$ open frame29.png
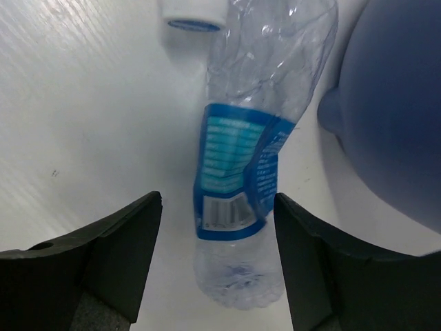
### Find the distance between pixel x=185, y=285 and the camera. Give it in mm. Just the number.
204

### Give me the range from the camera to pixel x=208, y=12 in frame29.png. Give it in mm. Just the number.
114

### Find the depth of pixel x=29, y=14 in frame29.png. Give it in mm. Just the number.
125

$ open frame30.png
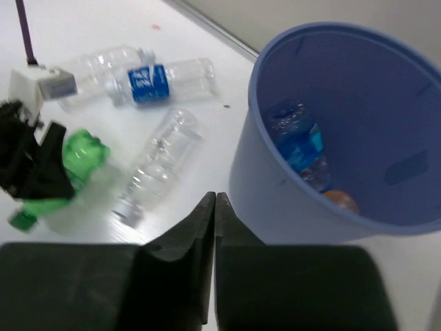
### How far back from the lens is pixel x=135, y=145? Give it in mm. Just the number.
502

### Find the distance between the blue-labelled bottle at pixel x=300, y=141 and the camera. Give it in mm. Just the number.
420

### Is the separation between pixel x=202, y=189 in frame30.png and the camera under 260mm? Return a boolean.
False

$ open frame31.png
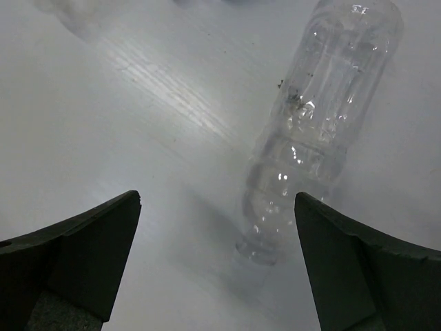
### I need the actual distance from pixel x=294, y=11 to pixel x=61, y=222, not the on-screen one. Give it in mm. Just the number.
224

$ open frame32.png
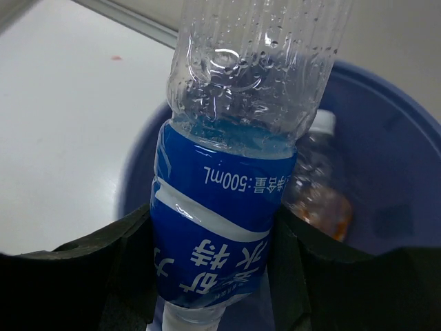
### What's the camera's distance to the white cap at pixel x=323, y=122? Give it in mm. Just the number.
262

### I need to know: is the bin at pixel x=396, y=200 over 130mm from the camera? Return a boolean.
True

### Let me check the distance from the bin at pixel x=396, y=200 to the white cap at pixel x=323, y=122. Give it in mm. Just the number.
97

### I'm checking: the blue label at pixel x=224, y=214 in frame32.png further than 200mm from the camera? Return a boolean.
False

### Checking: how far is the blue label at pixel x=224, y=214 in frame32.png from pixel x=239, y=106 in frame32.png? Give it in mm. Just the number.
42

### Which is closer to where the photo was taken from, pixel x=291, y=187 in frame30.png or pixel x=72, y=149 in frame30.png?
pixel x=291, y=187 in frame30.png

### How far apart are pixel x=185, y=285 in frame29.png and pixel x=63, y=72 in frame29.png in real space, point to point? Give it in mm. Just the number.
163

